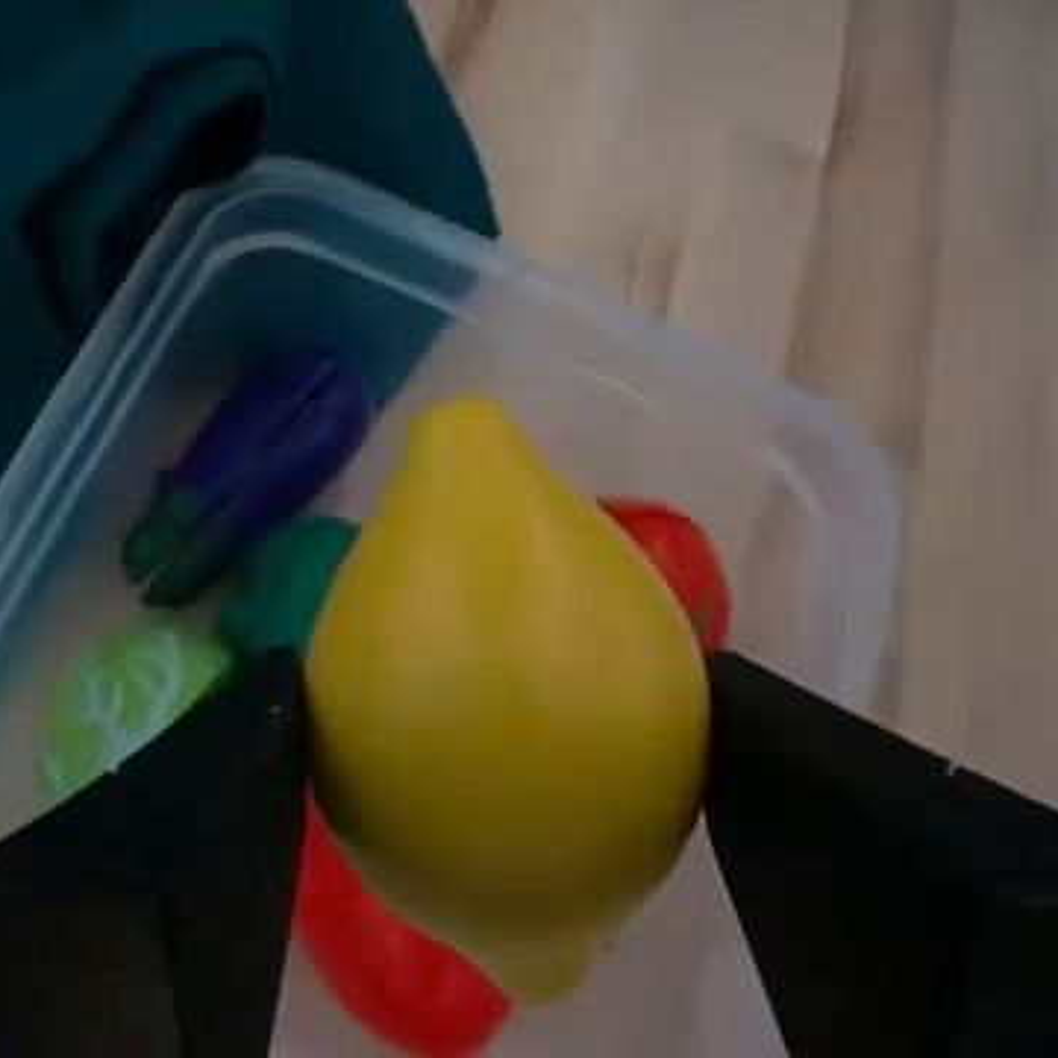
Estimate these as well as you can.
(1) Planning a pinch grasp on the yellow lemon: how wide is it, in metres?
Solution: 0.044
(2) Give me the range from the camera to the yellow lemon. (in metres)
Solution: 0.088
